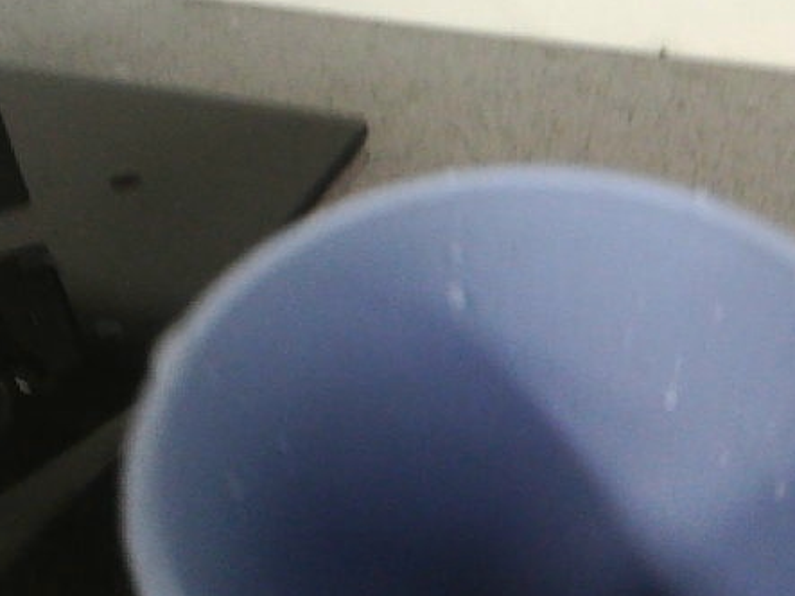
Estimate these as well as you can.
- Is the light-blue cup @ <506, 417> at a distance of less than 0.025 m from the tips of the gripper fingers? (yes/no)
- yes
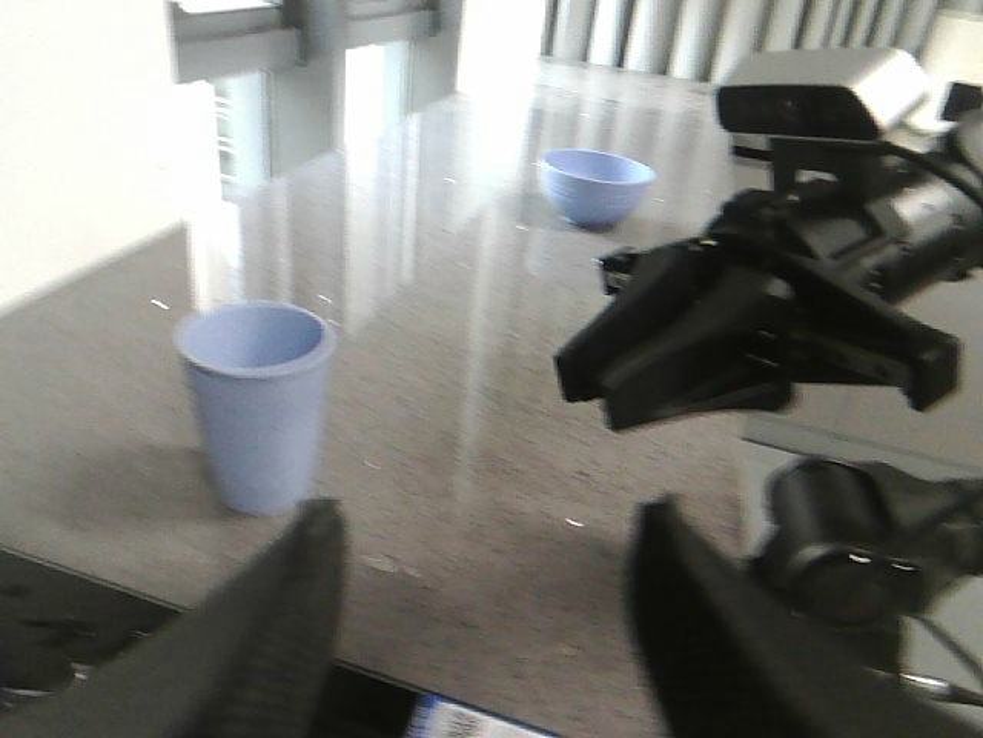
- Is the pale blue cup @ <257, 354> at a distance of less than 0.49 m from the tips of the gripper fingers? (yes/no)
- yes
